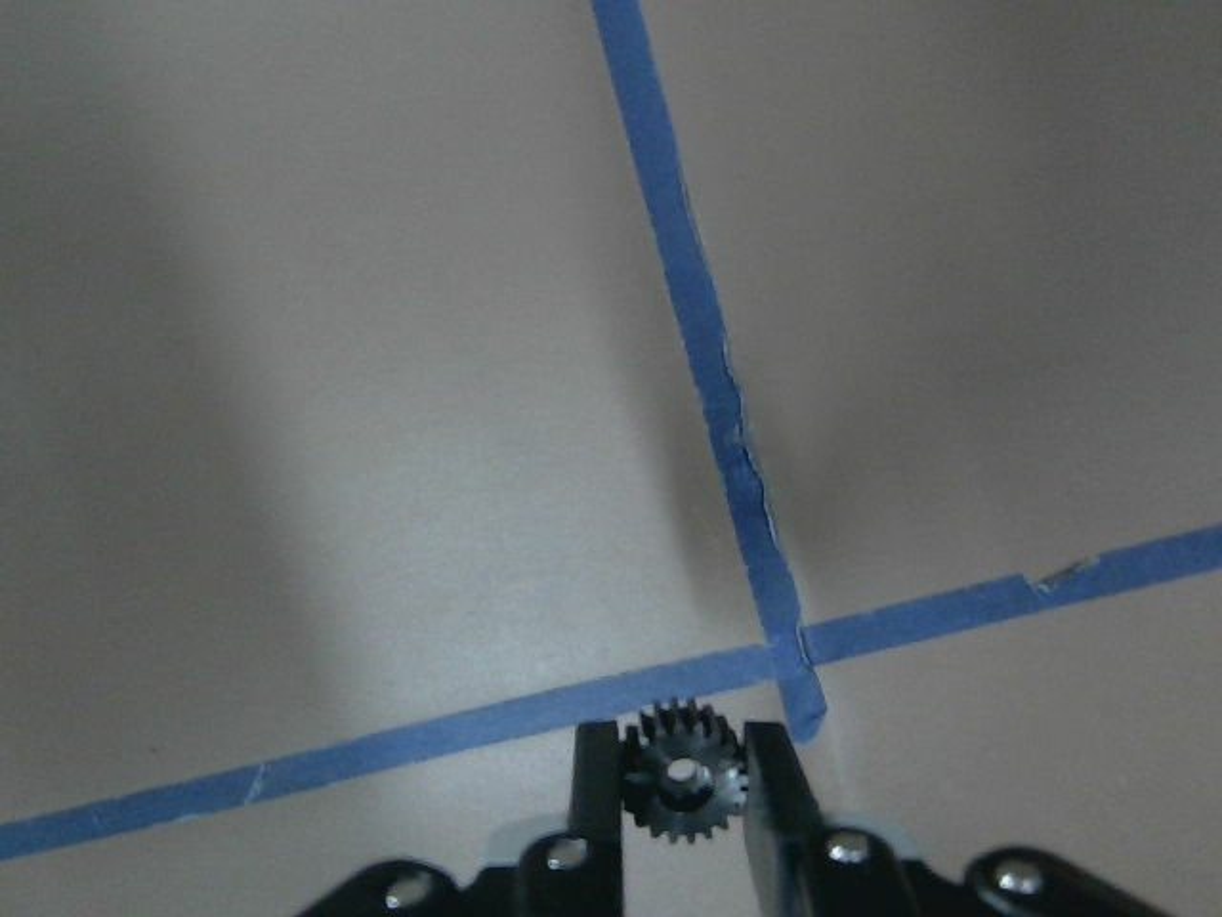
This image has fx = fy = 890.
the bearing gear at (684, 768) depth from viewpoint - 14 cm
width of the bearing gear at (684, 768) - 2 cm
